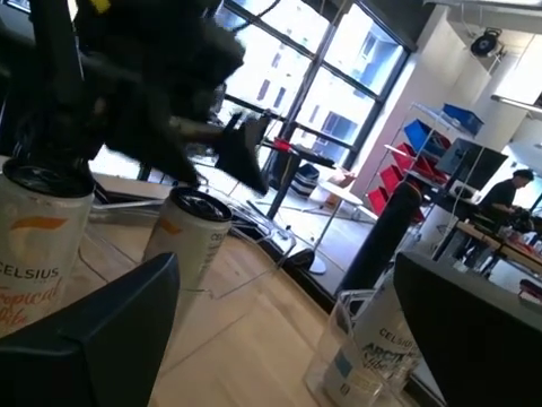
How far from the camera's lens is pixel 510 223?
9.255 ft

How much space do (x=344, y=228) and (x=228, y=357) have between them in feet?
13.314

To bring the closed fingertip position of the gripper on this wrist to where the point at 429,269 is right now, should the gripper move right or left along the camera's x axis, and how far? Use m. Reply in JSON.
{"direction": "right", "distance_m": 0.033}

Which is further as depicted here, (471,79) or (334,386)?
(471,79)

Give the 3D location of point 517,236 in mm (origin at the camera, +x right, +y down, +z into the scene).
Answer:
(1914, 258, 2895)

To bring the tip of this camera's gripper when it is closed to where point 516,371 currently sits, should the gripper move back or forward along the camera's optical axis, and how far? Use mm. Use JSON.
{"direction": "back", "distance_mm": 45}

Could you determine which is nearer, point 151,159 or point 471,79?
point 151,159

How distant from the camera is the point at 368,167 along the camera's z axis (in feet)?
16.190

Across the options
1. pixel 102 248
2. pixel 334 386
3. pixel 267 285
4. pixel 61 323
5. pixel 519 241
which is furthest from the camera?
pixel 519 241

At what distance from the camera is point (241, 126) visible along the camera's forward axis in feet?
1.109

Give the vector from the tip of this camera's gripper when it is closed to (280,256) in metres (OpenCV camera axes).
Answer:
(0.011, 0.076, 0.554)

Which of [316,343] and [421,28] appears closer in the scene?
[316,343]

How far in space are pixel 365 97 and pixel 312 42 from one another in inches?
48.19

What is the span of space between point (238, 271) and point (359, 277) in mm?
1282

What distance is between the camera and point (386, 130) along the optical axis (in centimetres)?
483.6

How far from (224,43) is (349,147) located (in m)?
4.903

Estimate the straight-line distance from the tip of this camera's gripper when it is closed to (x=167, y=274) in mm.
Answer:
37

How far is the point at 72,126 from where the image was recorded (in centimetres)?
23.5

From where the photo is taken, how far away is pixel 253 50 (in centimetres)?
362.8

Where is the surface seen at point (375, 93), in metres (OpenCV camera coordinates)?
(1.365, -1.445, 4.844)

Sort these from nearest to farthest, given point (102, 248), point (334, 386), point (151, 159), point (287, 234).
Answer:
point (151, 159)
point (334, 386)
point (102, 248)
point (287, 234)

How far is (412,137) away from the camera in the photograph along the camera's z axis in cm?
445.4

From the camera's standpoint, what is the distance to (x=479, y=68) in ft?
16.234

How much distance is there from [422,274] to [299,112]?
14.358 feet

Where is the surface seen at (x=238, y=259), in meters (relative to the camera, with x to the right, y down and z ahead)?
(-0.054, 0.093, 0.611)

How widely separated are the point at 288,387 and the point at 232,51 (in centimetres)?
33.5

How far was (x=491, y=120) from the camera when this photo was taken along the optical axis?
187.51 inches
